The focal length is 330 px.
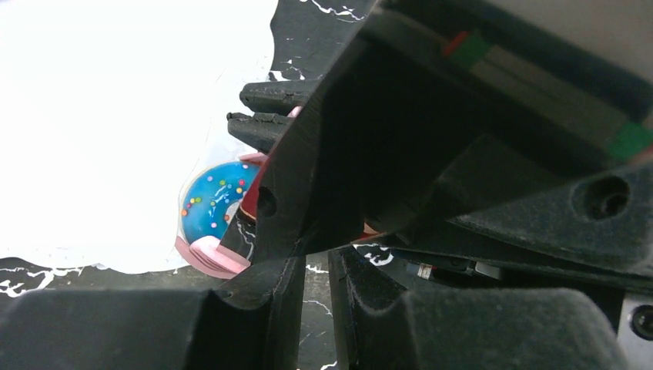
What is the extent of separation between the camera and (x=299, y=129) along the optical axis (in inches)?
2.80

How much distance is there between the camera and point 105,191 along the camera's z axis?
0.242m

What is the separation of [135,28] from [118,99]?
6.0cm

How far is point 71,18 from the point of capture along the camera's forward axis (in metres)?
0.251

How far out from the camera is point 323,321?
27.4 centimetres

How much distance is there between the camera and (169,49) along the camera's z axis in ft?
0.874

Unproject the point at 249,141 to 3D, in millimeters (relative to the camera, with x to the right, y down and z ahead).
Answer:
(-26, -17, 120)

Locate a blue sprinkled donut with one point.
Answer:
(215, 203)

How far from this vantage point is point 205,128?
0.264 meters

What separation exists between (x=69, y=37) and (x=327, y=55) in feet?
0.677

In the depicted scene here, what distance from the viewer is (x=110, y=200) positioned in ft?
0.791

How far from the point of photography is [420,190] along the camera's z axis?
0.075 meters

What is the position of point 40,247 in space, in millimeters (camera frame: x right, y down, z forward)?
(-188, 39, 220)

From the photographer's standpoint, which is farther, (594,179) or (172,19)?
(172,19)

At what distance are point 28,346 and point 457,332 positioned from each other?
0.129 ft

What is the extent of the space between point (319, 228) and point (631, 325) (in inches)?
2.71

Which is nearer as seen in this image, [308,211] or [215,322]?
[215,322]
